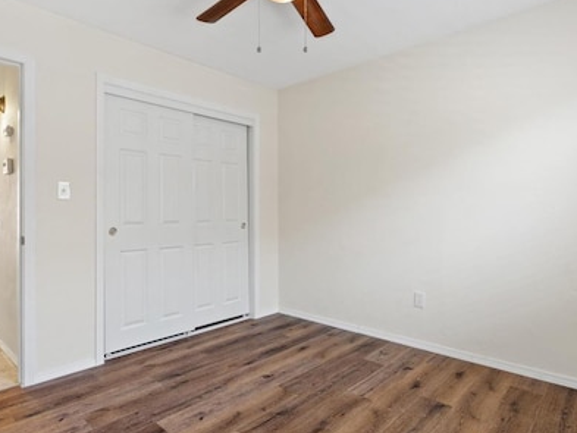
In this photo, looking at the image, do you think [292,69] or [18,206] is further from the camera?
[292,69]

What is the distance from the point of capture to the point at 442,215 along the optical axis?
291 cm

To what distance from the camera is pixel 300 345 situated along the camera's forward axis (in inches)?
122

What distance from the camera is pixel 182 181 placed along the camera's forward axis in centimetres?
331

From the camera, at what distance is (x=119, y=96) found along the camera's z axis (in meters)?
2.86

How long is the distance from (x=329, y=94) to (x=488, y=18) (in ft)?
4.66

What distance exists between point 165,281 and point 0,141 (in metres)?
1.79

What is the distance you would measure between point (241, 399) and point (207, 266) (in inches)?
60.4

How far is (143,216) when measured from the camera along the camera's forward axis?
3.04 m

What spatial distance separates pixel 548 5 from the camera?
243cm

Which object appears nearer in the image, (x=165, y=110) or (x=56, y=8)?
(x=56, y=8)

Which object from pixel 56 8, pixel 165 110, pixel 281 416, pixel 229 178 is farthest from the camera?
pixel 229 178

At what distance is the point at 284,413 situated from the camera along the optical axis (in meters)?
2.07

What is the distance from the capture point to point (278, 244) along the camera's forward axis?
4.09 m

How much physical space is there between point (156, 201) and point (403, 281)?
215cm

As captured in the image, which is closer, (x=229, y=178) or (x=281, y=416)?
(x=281, y=416)

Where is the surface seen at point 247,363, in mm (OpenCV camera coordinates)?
(-301, 1061, 2732)

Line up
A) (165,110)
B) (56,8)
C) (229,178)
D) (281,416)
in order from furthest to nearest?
(229,178), (165,110), (56,8), (281,416)

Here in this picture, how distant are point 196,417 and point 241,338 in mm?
1250

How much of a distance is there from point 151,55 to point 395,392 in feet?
9.90

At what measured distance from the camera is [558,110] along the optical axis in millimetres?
2401

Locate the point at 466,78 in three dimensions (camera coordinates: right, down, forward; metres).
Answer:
(1.30, -1.01, 2.77)

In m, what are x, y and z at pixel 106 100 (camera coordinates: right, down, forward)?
(-1.37, -0.87, 2.81)
